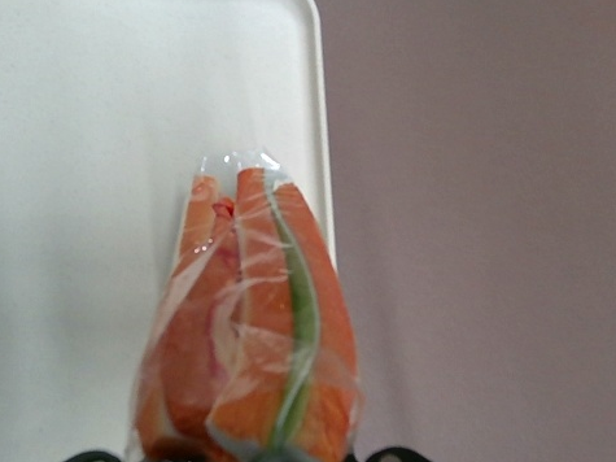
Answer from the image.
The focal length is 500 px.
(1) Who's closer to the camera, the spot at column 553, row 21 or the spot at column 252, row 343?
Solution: spot at column 252, row 343
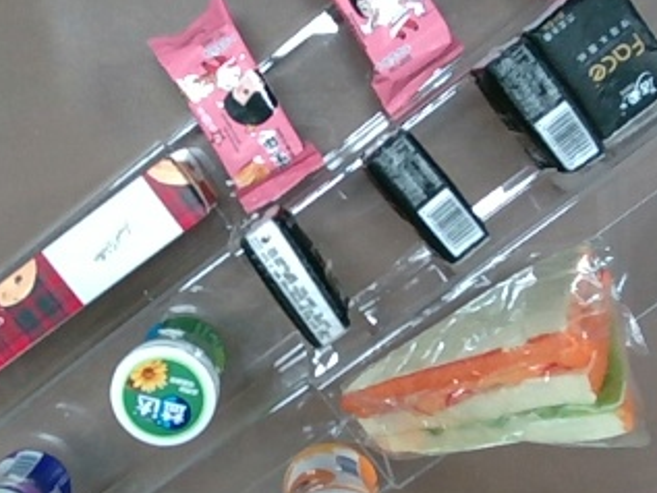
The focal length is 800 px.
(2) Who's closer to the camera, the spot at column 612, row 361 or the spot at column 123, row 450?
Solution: spot at column 612, row 361
